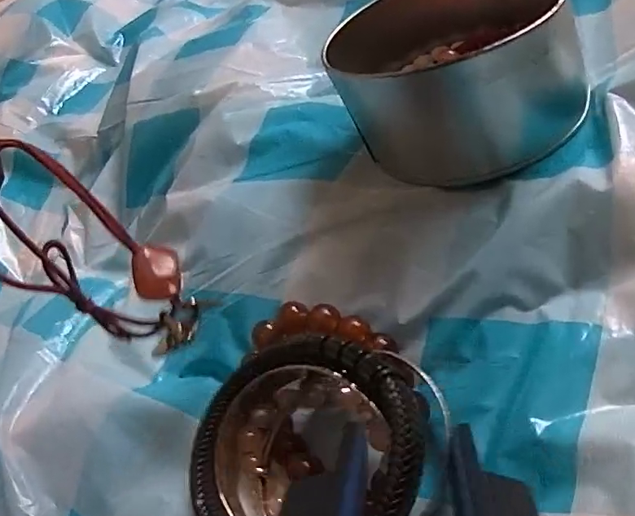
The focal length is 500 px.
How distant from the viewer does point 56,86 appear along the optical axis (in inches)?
17.50

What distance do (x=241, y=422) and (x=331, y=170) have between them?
110mm

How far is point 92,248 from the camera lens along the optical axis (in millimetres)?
304

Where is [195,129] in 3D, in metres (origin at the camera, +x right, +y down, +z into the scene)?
(-0.070, -0.073, 0.271)

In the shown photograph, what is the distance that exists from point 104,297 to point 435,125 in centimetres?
19.5

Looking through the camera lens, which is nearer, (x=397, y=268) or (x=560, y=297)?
(x=560, y=297)

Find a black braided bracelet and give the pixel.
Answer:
(406, 425)

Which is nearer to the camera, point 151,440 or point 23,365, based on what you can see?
point 151,440

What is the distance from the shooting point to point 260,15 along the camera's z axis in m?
0.315

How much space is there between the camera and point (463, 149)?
164 mm

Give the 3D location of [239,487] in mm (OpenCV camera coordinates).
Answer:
(-26, 69, 142)

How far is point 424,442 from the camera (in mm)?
117

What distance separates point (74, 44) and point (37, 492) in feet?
1.568

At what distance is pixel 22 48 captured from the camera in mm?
453

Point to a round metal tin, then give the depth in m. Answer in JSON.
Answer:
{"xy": [471, 115], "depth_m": 0.153}

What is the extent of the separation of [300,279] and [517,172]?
86mm

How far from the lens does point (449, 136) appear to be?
0.530 feet

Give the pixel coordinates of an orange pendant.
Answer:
[159, 271]

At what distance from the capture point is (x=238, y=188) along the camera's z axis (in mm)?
224

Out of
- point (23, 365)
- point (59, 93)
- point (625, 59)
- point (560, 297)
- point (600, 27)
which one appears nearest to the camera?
point (560, 297)

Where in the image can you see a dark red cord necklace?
(81, 229)
